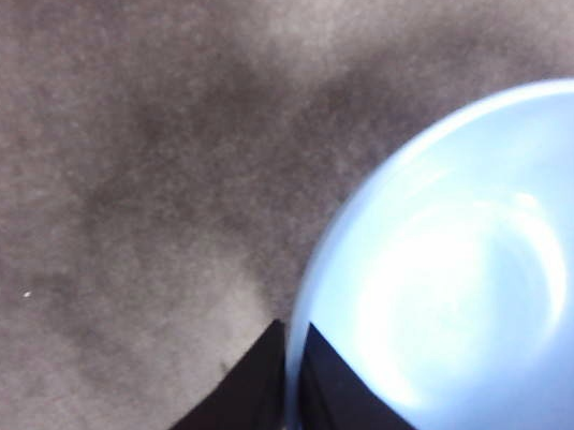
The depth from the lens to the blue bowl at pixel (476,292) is 15.8 centimeters.
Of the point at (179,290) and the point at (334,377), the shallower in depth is the point at (334,377).
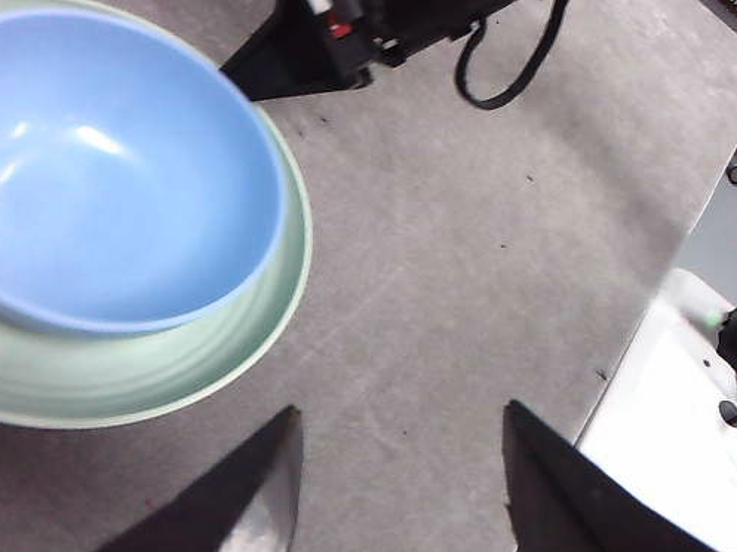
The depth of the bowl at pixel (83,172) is 30.0 centimeters.
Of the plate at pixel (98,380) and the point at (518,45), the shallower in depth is the plate at pixel (98,380).
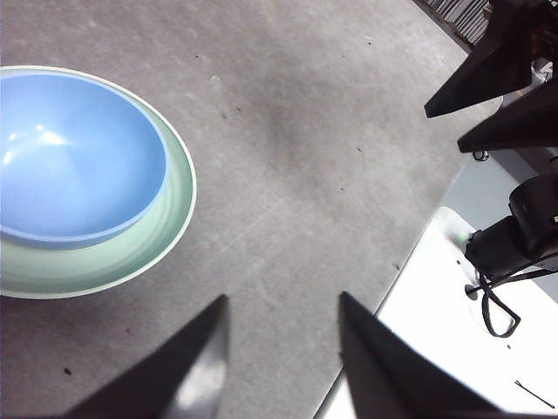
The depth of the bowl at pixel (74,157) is 29.6 centimeters.
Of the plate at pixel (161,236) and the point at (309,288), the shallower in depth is the plate at pixel (161,236).
